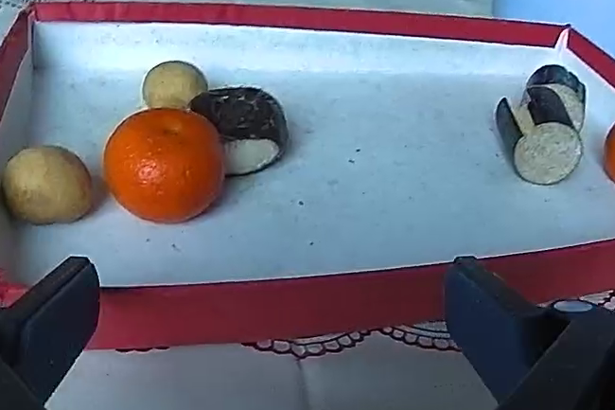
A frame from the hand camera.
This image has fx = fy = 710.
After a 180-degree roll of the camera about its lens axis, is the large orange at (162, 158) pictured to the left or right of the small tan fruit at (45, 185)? Left
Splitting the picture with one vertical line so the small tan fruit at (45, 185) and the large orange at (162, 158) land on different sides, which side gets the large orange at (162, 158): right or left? Right
